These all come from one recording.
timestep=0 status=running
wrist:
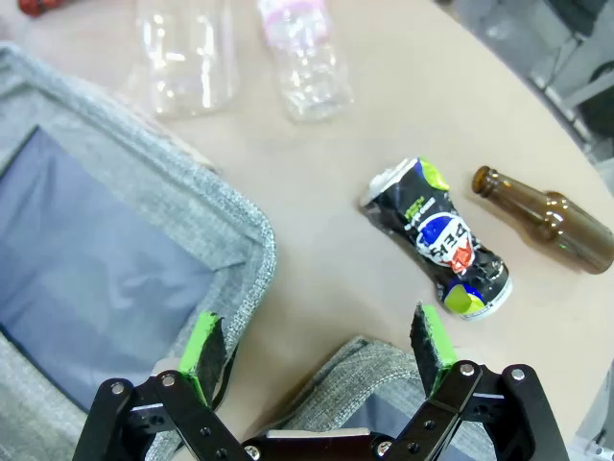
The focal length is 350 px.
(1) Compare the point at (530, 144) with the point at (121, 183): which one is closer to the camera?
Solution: The point at (121, 183)
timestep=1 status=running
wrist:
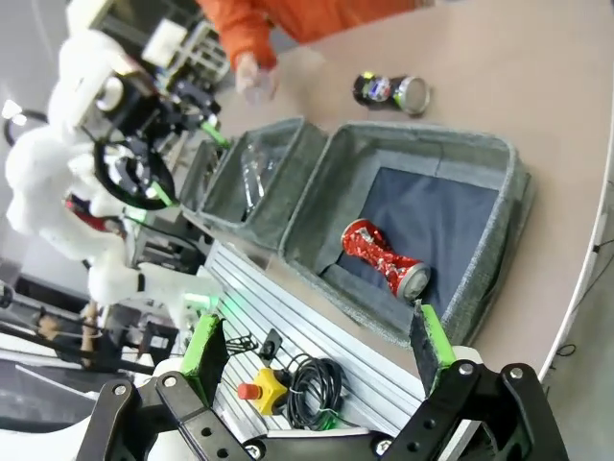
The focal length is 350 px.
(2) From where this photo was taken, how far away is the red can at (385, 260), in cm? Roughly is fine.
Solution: 41 centimetres
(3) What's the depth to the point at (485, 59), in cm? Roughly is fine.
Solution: 42 centimetres
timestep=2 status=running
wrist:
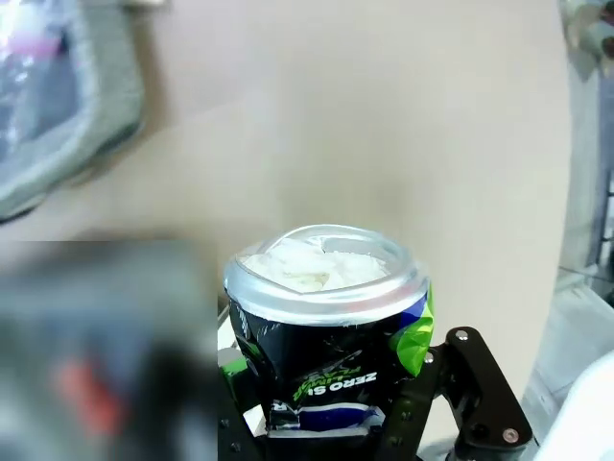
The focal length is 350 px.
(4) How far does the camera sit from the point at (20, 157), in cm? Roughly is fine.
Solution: 20 centimetres
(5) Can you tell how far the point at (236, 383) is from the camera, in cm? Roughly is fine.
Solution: 11 centimetres
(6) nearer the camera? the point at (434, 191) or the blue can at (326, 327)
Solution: The blue can at (326, 327)
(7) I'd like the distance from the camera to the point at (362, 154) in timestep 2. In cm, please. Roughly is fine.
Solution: 23 centimetres
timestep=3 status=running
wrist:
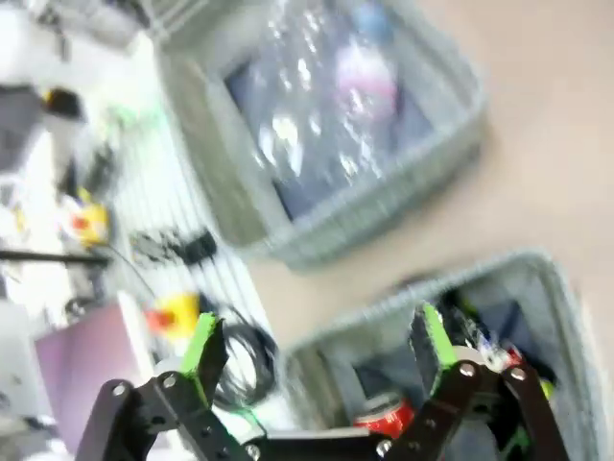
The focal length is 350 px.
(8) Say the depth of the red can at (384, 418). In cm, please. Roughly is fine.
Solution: 25 centimetres
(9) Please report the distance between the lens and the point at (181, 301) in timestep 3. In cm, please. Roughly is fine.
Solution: 56 centimetres
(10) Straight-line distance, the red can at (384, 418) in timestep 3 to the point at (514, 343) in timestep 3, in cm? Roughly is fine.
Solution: 13 centimetres
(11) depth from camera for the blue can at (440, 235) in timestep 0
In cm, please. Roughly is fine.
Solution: 24 centimetres
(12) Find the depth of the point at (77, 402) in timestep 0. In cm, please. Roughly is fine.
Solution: 22 centimetres
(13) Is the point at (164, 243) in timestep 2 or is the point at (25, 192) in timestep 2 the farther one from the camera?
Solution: The point at (164, 243) in timestep 2
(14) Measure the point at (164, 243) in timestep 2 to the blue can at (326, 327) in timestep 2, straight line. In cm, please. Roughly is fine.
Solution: 20 centimetres
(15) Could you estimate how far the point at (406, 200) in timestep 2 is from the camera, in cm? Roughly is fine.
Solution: 25 centimetres
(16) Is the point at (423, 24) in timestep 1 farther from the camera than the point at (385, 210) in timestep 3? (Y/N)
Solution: Y
